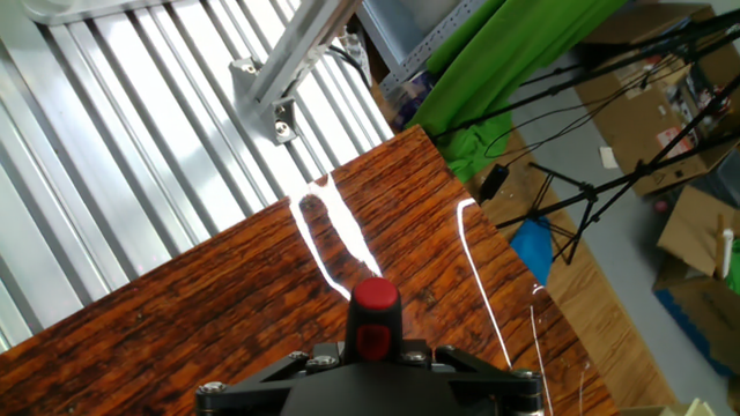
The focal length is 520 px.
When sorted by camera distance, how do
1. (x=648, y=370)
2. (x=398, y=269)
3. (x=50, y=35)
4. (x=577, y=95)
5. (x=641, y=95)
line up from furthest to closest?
(x=577, y=95) → (x=641, y=95) → (x=648, y=370) → (x=398, y=269) → (x=50, y=35)

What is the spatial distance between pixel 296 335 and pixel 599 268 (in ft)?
6.11

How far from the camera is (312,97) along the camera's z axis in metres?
0.60

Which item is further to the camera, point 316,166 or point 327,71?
point 327,71

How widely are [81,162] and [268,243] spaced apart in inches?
7.08

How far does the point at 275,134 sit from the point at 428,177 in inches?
7.91

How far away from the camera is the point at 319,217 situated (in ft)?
1.84

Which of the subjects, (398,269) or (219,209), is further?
(398,269)

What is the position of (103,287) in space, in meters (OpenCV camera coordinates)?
(-0.227, 0.060, 0.440)

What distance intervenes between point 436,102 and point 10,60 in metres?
1.25

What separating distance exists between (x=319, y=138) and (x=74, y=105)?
240 mm

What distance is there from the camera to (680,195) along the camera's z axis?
229.2cm

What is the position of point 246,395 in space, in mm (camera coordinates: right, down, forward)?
(-33, 47, 137)

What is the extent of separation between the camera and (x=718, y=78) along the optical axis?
2.55m

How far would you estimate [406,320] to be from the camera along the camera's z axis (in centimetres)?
57.5

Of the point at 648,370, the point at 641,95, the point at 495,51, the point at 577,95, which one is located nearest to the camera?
the point at 495,51

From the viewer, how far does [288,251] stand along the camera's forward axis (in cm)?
53.1

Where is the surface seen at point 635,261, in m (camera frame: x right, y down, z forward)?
(1.103, 0.195, 2.218)

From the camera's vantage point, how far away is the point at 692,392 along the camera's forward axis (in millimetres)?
2160

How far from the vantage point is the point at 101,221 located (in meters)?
0.45

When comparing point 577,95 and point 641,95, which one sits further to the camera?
point 577,95

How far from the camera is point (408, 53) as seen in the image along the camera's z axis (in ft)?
5.68

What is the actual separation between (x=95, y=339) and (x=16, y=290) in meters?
0.07
